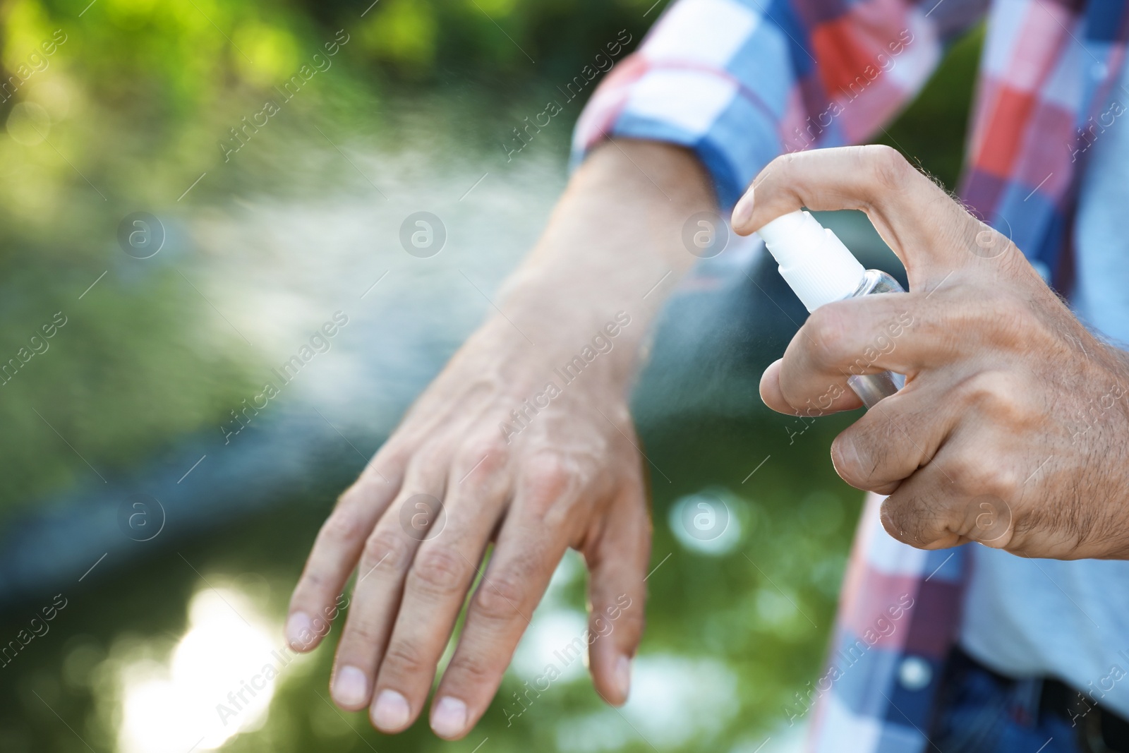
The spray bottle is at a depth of 268 mm.
